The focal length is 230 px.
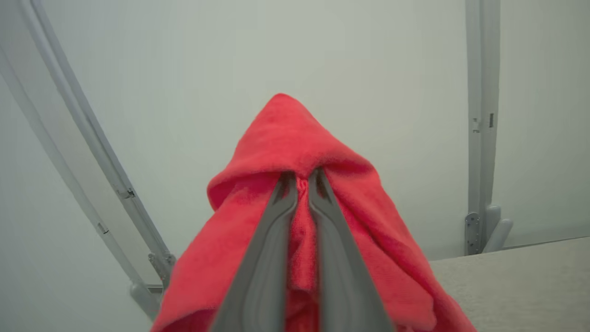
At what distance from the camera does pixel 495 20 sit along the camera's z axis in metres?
0.408

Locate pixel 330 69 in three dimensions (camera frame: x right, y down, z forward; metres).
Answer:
(0.076, -0.187, 0.480)

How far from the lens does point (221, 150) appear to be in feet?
1.941

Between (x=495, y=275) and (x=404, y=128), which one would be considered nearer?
(x=495, y=275)

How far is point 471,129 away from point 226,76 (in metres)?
0.569

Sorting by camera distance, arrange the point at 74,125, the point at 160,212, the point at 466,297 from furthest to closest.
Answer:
the point at 160,212 → the point at 74,125 → the point at 466,297

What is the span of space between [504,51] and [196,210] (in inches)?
33.46

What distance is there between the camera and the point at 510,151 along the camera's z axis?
515mm

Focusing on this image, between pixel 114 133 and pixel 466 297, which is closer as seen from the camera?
pixel 466 297

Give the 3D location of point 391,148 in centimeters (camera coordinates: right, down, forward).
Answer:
(22.9, -2.0, 53.6)

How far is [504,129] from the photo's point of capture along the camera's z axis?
49.6 centimetres

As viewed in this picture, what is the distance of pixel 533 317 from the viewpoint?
246 mm

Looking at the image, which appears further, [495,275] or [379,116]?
[379,116]

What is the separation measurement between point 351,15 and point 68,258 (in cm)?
85.5

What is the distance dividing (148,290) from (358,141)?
2.539 ft

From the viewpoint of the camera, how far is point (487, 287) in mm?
303

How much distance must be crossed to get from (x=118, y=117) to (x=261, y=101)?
403 millimetres

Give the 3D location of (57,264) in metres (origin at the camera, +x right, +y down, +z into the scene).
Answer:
(-0.562, 0.256, 0.494)

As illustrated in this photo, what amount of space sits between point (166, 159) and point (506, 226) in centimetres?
95.5

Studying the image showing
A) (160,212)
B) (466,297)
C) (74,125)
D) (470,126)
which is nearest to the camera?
(466,297)

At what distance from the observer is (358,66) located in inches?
18.56

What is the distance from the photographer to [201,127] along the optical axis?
1.879 ft

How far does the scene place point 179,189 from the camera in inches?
25.97
